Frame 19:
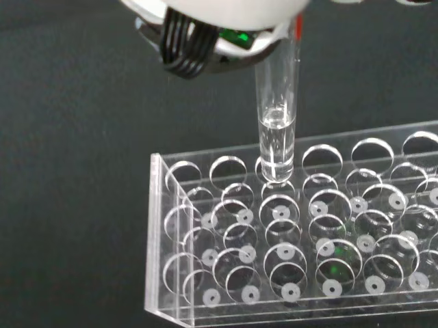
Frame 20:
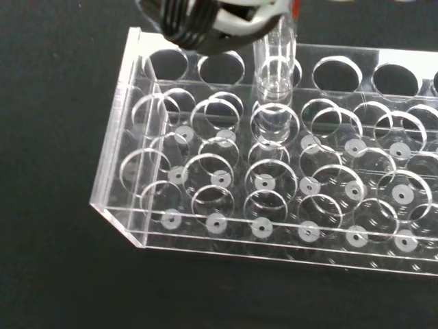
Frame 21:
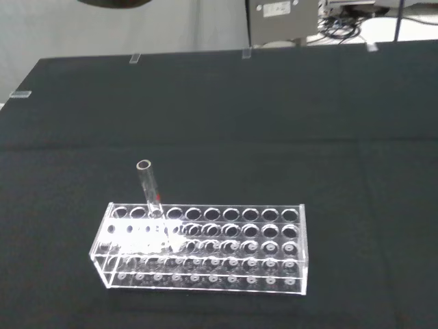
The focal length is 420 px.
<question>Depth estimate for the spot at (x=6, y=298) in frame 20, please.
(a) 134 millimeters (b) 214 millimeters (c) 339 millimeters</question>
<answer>b</answer>
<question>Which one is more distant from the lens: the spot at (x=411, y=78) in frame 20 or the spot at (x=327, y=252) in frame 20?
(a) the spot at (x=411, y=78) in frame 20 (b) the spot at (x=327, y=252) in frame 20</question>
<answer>a</answer>
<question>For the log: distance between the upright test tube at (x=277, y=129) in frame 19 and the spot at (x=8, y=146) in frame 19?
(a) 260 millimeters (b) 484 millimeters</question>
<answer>a</answer>
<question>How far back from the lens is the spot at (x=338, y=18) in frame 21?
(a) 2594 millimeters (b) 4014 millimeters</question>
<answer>a</answer>
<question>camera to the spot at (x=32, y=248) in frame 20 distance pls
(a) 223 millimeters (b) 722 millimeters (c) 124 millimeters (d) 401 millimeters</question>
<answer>a</answer>
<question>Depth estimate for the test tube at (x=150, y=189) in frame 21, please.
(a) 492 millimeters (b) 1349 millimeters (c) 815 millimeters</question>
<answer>a</answer>
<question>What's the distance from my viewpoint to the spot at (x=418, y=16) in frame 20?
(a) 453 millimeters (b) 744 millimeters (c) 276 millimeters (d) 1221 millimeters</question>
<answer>c</answer>
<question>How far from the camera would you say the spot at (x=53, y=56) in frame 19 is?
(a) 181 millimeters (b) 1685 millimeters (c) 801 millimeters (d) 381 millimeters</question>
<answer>d</answer>
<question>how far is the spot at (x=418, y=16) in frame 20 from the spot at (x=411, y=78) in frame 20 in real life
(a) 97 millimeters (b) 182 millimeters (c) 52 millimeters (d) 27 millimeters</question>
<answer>c</answer>
